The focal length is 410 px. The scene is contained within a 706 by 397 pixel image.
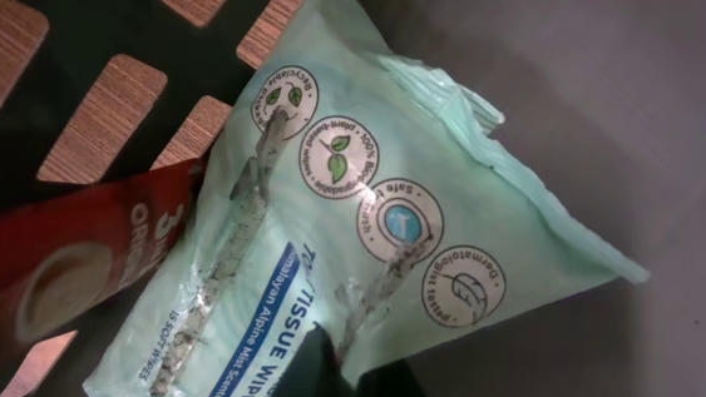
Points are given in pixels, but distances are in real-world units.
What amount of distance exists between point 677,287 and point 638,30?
0.064 meters

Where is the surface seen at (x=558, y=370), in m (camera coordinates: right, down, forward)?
(0.055, 0.046, 0.107)

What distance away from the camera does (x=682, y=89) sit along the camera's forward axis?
0.321ft

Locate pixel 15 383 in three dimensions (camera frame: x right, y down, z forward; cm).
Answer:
(-8.8, 4.9, 10.4)

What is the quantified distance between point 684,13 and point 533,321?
3.29 inches

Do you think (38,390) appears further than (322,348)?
Yes

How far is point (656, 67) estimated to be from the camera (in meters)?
0.098

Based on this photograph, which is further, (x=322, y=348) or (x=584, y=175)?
(x=584, y=175)

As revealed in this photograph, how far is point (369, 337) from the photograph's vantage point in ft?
0.266

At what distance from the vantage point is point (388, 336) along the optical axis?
0.081 metres

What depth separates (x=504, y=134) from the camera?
0.105 m

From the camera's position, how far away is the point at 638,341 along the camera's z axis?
0.335ft

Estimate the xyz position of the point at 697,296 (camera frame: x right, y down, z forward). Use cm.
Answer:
(8.5, 2.4, 10.0)

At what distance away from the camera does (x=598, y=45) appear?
10.0 centimetres

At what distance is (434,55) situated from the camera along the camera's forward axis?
10.7cm

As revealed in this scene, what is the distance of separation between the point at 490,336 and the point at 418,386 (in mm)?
51

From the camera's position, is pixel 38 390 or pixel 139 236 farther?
pixel 38 390

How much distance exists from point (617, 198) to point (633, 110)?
0.071 ft

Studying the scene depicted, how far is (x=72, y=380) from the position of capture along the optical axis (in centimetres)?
11.9

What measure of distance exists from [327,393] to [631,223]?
0.084 m

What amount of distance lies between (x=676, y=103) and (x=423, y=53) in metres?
0.062
